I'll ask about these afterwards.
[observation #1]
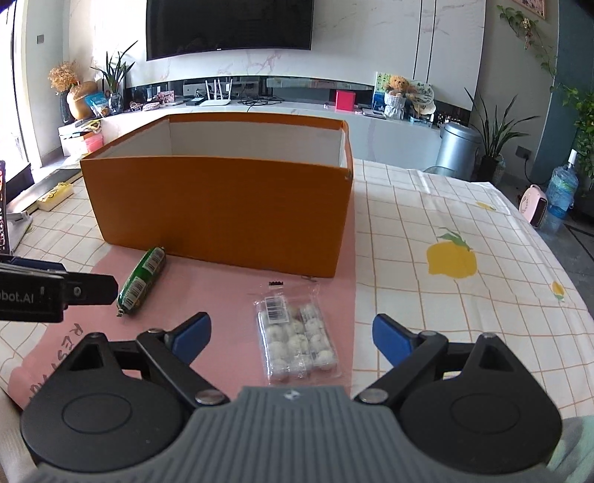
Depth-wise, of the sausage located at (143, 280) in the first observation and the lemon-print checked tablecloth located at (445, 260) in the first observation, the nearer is the sausage.
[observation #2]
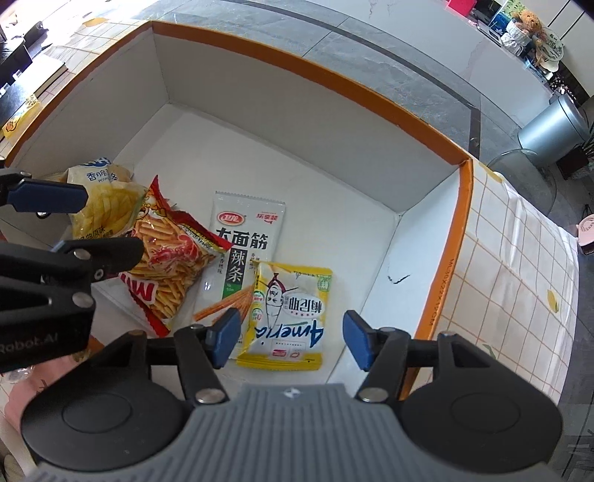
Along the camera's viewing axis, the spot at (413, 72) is 932mm out.
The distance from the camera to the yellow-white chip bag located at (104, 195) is 159mm.
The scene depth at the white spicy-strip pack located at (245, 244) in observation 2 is 217mm.
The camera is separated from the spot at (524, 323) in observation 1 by 224mm.
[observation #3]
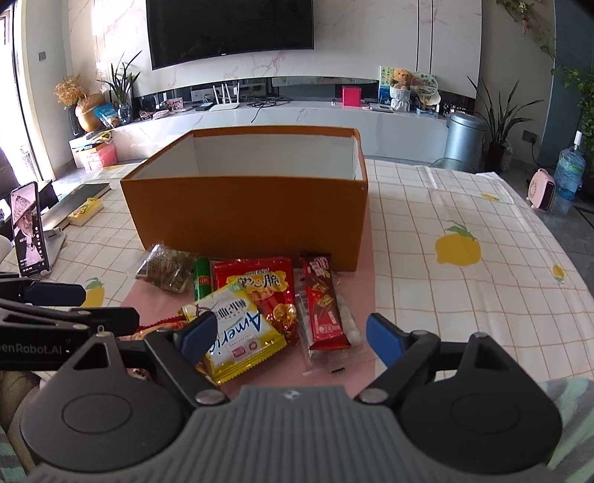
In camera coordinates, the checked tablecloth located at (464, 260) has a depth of 322mm.
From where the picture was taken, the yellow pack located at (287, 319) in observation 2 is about 196mm away.
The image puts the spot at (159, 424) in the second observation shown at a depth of 45mm.
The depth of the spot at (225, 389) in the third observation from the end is 175mm.
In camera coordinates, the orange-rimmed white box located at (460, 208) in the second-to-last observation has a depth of 144mm.
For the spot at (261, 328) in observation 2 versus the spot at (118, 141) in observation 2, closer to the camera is the spot at (261, 328) in observation 2.
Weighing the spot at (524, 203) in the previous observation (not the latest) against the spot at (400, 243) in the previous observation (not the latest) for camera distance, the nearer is the spot at (400, 243) in the previous observation (not the latest).
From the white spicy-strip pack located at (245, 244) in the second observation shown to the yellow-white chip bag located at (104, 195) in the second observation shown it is 116mm.
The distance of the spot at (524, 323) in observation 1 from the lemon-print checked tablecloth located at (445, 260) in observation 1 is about 129mm.
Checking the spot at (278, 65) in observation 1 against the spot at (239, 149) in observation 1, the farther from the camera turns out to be the spot at (278, 65) in observation 1.
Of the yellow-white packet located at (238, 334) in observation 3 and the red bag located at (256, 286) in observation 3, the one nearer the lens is the yellow-white packet.
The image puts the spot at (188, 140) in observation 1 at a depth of 402mm.
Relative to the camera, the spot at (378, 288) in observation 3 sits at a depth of 296mm.
